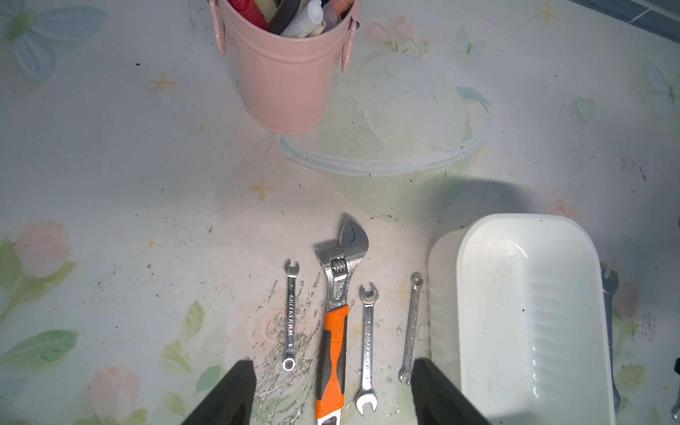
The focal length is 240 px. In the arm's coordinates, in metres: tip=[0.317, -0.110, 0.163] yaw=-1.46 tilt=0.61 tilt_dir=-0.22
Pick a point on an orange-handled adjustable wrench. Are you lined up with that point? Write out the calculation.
Orange-handled adjustable wrench: pixel (333, 331)
Where the gripper would land if it went straight down: (299, 296)
Offset right in the picture: about 0.033 m
Offset up in the picture: about -0.030 m
Picture right, in the arm's axes = (cos(yaw), sin(yaw)) = (cos(-1.46), sin(-1.46)) = (0.111, -0.994)
Picture up, in the arm's axes = (-sin(yaw), cos(yaw)) = (0.994, 0.111)
Move = offset right * picture right + offset up * picture up = 0.033 * (0.111, -0.994) + (-0.030) * (0.994, 0.111) = (-0.026, -0.036) m
Goal = tip + move = (0.317, -0.110) + (-0.026, -0.036) = (0.291, -0.146) m
Length of the move = sqrt((-0.026)^2 + (-0.036)^2) = 0.044 m
Lined up (within 0.02 m)? 0.044 >= 0.02, so no
